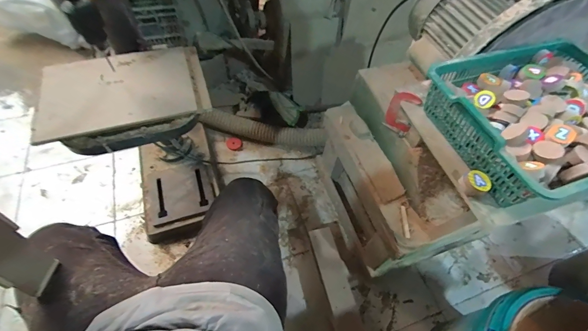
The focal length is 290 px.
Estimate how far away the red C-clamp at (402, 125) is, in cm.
53.1
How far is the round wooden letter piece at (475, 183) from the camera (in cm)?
39.5
